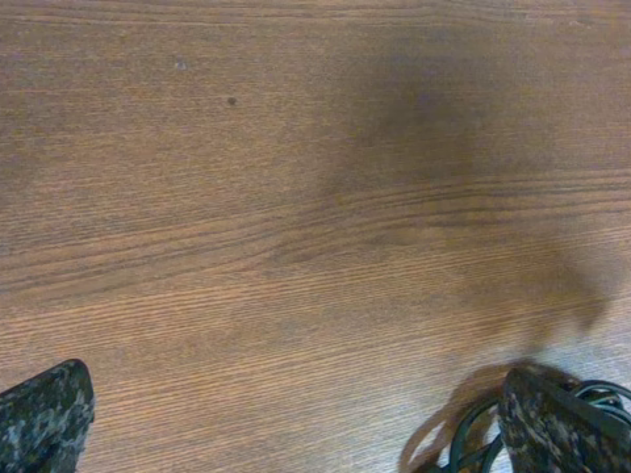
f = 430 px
pixel (x=37, y=187) depth from viewpoint ... 242mm
distance pixel (x=7, y=238) to pixel (x=301, y=373) ... 187mm
measured depth of pixel (x=318, y=237) ... 282mm
